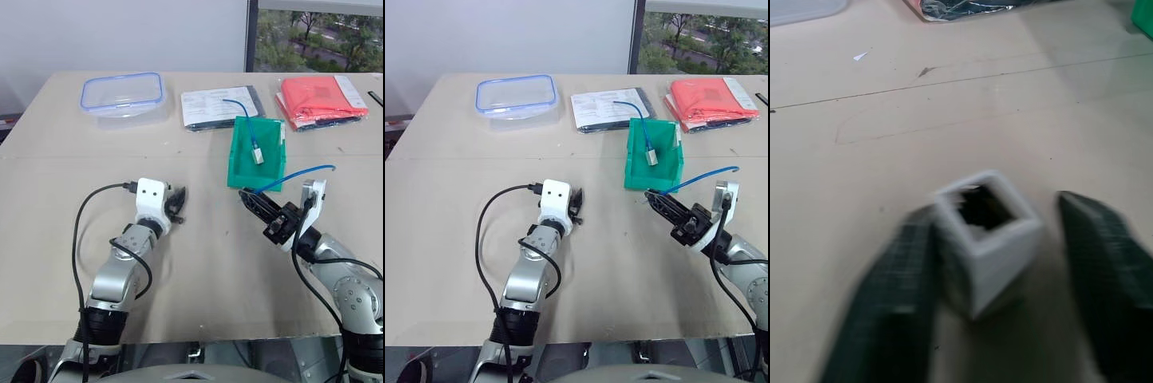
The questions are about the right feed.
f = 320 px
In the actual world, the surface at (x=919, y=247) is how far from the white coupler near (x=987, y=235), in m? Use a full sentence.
The distance separating the surface at (x=919, y=247) and the white coupler near (x=987, y=235) is roughly 0.017 m.
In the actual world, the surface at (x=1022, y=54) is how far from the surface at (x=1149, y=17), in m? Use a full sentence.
The distance separating the surface at (x=1022, y=54) and the surface at (x=1149, y=17) is roughly 0.085 m.
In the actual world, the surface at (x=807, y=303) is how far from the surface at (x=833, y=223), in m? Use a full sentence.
The distance separating the surface at (x=807, y=303) and the surface at (x=833, y=223) is roughly 0.028 m.
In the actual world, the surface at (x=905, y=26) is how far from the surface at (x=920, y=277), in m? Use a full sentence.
The distance separating the surface at (x=905, y=26) and the surface at (x=920, y=277) is roughly 0.200 m.
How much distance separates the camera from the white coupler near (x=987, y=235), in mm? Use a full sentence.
The depth of the white coupler near (x=987, y=235) is 78 mm.
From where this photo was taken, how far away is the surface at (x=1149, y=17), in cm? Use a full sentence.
From where the picture was taken, the surface at (x=1149, y=17) is about 19.1 cm away.
